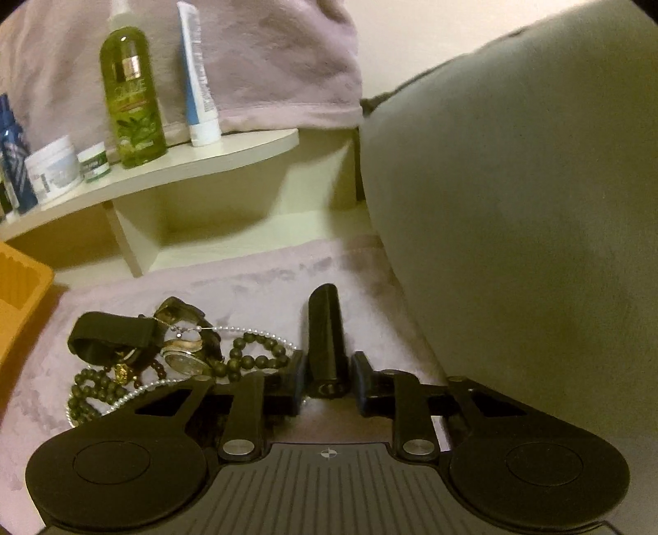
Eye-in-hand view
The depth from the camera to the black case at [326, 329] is 147 millimetres.
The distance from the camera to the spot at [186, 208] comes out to 308 millimetres.
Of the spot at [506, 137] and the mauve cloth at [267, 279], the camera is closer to the spot at [506, 137].
